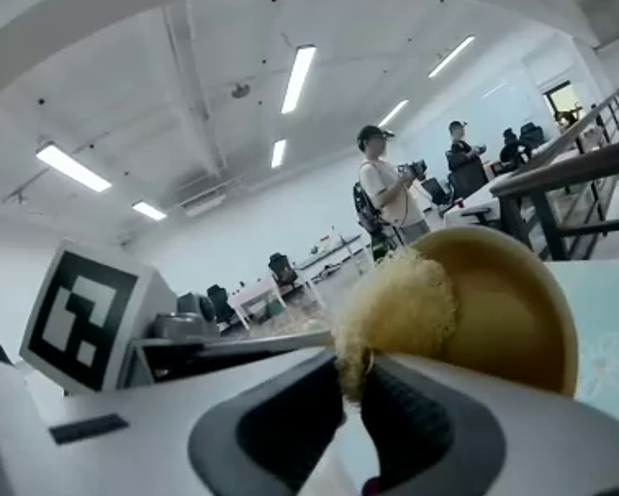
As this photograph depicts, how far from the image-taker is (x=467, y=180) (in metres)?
2.60

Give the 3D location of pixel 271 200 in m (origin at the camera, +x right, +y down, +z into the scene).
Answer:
(-0.941, -1.130, 5.944)

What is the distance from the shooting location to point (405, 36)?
331.9 cm

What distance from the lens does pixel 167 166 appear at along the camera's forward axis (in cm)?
445.6

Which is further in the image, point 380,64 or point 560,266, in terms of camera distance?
point 380,64

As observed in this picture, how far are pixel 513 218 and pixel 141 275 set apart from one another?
3.500 feet

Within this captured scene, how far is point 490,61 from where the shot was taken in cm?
318.4

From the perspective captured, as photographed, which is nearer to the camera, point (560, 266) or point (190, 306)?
point (190, 306)

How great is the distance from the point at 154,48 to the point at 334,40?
251.9 centimetres

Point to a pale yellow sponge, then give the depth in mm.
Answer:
[395, 303], 116 mm

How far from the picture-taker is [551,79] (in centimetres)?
243.5

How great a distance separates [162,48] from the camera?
1984mm

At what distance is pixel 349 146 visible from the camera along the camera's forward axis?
6.25 m

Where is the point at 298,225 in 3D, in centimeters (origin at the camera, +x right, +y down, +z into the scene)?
(-26.4, -54.4, 594.0)

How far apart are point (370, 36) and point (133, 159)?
173.18 inches

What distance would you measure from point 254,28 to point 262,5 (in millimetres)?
325

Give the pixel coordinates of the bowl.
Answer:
(511, 297)

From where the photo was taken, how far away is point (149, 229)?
568.6 cm

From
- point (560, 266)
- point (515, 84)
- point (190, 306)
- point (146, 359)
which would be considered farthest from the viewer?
point (515, 84)
